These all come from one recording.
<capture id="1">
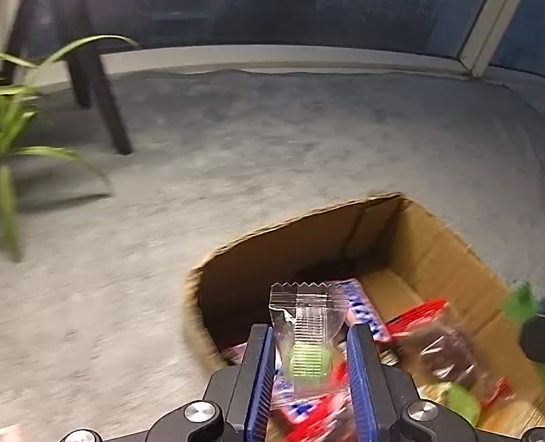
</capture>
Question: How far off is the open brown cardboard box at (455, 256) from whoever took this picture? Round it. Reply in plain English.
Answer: Somewhere near 24 centimetres.

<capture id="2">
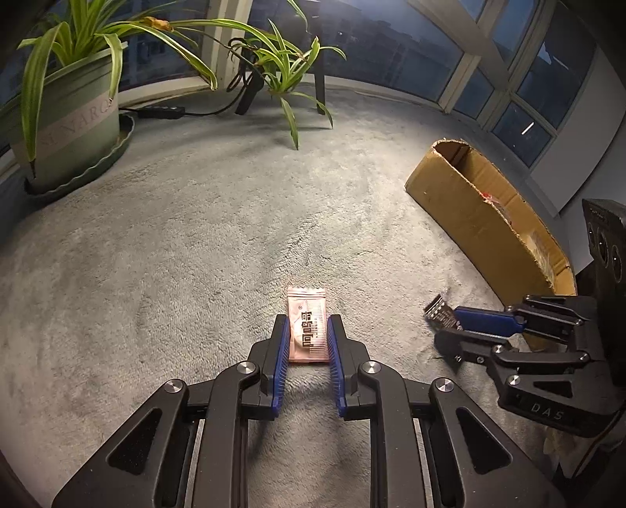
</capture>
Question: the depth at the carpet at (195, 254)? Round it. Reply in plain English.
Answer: I'd say 14 centimetres.

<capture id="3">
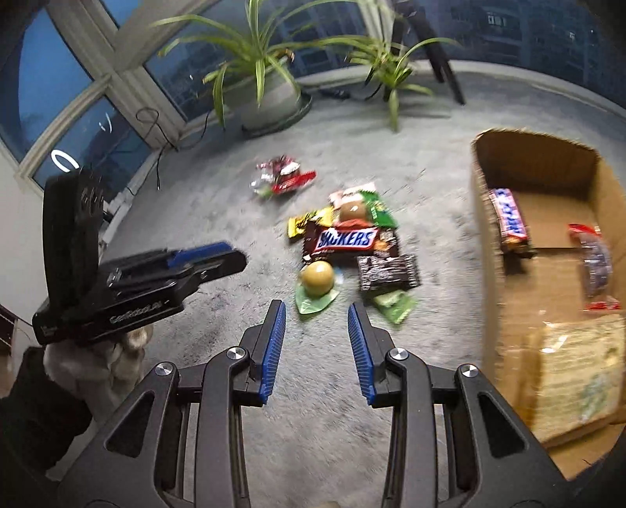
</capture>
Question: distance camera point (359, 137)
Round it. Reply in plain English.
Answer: That's 30 centimetres.

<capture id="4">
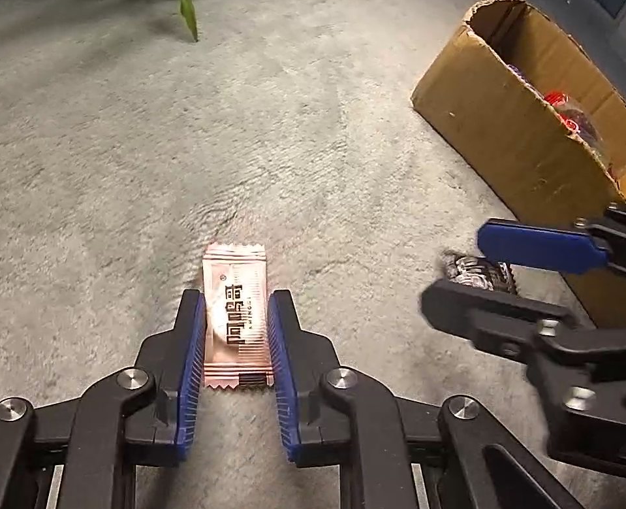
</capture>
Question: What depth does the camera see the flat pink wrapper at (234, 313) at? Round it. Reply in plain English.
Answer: Its depth is about 13 centimetres.

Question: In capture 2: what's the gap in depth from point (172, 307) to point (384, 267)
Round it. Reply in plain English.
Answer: Point (384, 267) sits 6 centimetres further back.

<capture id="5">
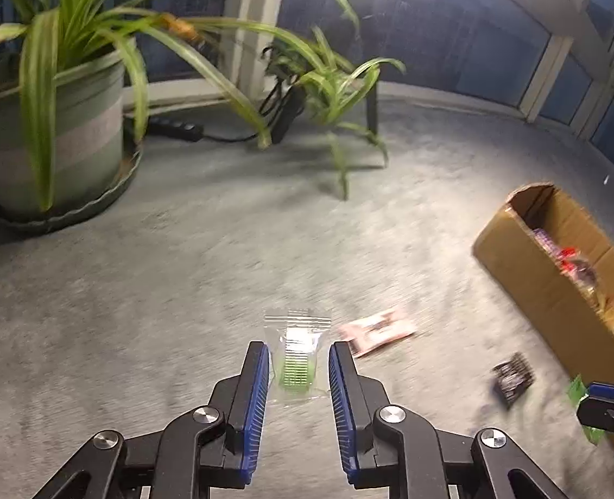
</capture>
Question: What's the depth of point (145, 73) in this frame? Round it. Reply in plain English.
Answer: Looks like 34 centimetres.

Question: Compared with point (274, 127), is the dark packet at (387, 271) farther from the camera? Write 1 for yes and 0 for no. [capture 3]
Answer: 0

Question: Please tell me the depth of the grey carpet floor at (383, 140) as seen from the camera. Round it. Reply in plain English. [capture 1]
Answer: Approximately 45 centimetres.

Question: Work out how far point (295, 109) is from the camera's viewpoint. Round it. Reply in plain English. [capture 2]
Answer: Roughly 30 centimetres.

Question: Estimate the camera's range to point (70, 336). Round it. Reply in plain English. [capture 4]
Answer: About 11 centimetres from the camera.

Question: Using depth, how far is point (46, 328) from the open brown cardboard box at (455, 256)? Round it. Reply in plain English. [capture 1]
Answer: Approximately 26 centimetres.

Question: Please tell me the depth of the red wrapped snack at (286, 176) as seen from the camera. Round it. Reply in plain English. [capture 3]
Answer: Approximately 27 centimetres.

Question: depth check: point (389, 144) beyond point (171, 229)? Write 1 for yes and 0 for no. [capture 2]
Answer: 1

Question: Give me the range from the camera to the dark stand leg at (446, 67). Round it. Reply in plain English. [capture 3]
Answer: 24 centimetres, roughly.

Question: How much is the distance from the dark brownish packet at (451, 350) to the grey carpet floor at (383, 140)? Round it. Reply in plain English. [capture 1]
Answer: I'd say 29 centimetres.

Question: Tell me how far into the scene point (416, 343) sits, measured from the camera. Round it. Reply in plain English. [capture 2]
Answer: The camera is 15 centimetres from point (416, 343).

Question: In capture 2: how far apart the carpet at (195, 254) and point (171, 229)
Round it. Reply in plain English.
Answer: Approximately 3 centimetres.

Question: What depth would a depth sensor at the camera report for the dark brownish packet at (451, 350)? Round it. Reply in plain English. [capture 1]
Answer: I'd estimate 21 centimetres.

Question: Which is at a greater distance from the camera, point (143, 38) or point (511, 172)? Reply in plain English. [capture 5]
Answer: Point (511, 172) is deeper.

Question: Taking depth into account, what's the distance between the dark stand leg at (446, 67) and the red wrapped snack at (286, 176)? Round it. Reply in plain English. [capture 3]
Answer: About 29 centimetres apart.

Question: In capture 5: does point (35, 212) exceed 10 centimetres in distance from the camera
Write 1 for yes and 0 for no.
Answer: 1

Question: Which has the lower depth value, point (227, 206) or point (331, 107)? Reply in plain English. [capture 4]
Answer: Point (227, 206) is in front.

